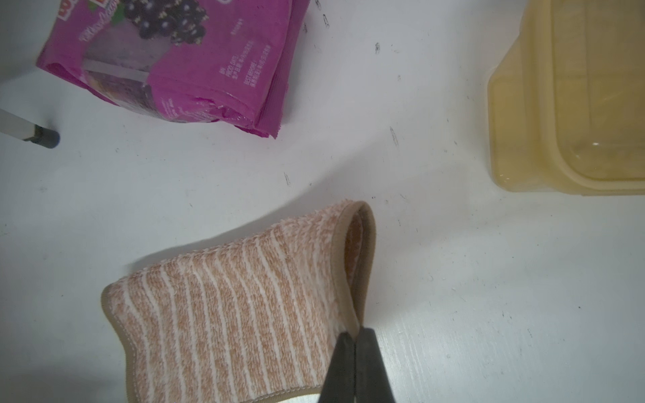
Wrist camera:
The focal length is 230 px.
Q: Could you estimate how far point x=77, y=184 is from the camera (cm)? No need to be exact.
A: 21 centimeters or so.
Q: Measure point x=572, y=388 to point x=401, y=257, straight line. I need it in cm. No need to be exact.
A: Close to 15 centimeters.
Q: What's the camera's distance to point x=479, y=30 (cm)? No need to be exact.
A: Around 20 centimeters.
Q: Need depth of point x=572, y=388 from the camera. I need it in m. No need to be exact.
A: 0.17 meters.
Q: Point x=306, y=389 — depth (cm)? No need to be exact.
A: I'd say 15 centimeters.
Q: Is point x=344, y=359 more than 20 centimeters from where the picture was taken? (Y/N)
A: N
